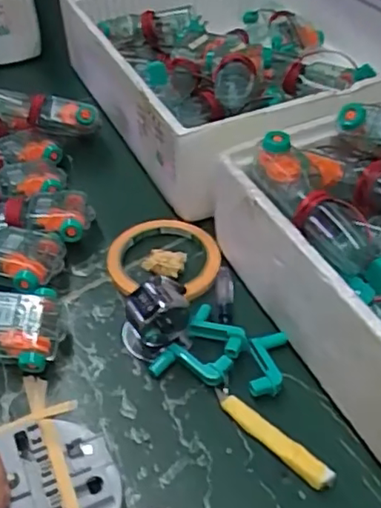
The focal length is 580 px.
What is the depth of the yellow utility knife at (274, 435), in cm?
39.1
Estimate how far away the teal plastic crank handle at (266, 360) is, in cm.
42.9
